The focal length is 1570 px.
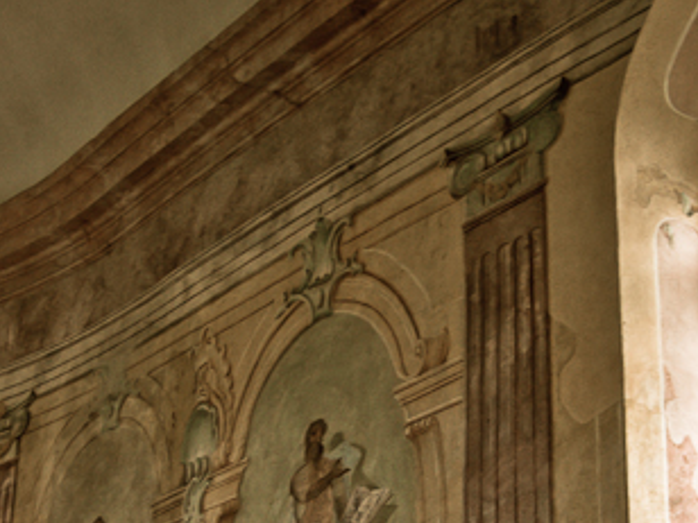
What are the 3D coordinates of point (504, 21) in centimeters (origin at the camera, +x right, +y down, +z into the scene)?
(62, -95, 633)

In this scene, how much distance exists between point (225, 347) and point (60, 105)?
2.55 m

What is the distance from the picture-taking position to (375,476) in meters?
6.13

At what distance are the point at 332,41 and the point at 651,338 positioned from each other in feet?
8.74

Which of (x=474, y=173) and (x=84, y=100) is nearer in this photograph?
(x=474, y=173)

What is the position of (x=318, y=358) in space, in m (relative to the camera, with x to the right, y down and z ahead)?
(-0.13, 0.42, 6.71)

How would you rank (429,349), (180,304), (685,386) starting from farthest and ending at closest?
(180,304), (429,349), (685,386)

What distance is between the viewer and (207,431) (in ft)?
23.9

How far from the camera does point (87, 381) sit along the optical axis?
849 cm

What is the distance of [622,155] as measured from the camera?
539cm

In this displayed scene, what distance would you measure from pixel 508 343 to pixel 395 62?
5.80 feet

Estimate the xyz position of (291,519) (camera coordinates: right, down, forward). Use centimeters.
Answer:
(-24, 108, 651)

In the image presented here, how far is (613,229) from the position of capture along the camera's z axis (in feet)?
17.6

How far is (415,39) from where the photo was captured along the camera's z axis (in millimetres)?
6851

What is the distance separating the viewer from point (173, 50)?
335 inches

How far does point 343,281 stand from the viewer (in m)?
6.72

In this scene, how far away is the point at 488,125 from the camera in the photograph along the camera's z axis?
6165 millimetres

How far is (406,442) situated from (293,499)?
75 centimetres

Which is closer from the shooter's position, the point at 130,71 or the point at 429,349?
the point at 429,349

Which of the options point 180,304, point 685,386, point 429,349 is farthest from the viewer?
point 180,304

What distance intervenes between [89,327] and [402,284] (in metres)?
2.86

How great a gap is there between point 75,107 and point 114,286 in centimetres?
125
